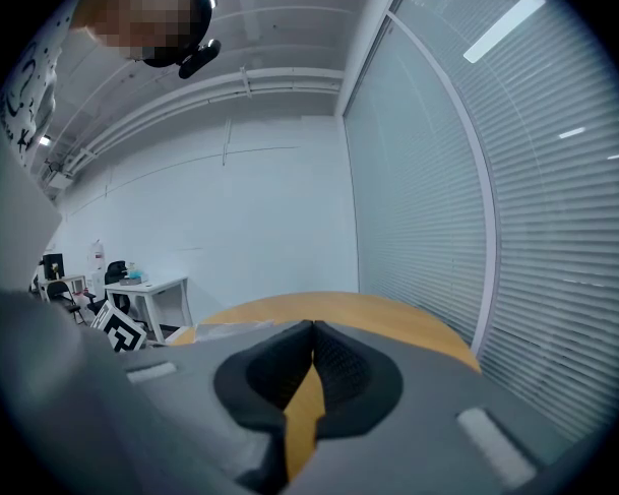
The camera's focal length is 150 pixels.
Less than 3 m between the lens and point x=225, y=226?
Yep.

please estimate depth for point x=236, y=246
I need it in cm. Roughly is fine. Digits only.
159

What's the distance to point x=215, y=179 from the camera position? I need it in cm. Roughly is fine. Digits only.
156

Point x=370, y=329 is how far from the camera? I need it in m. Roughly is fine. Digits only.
0.49

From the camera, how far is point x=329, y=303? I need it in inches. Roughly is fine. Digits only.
30

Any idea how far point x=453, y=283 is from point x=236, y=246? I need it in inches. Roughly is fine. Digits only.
70

